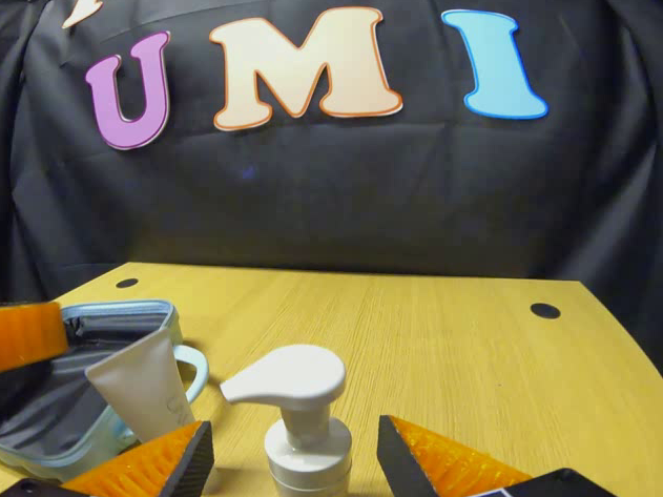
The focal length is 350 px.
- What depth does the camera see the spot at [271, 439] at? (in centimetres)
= 14.6
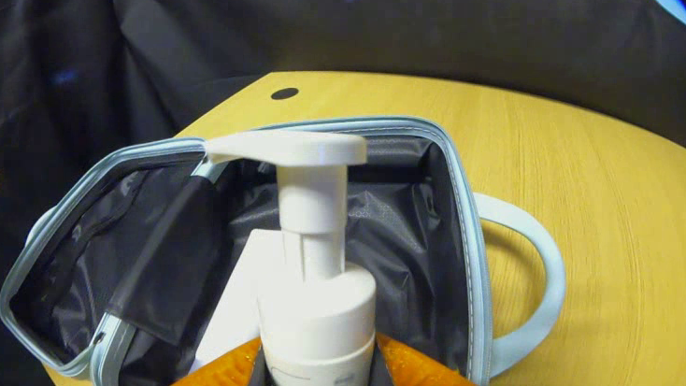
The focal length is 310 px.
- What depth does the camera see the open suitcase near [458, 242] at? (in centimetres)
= 18.7
